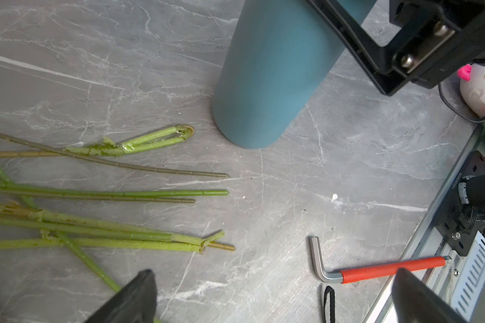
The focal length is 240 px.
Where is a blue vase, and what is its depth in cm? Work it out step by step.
Pixel: (285, 50)
Endpoints: (243, 7), (340, 54)
Size in the image = sqrt((340 - 243)^2 + (54 - 7)^2) = 108 px
Physical size ≈ 8.0 cm
Distance = focal length * physical size / size in the image = 240 * 8.0 / 108 = 17.8 cm
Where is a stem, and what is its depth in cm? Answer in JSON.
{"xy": [155, 170], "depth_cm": 26.2}
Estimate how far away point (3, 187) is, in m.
0.214
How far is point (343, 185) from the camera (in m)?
0.348
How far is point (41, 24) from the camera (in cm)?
27.1
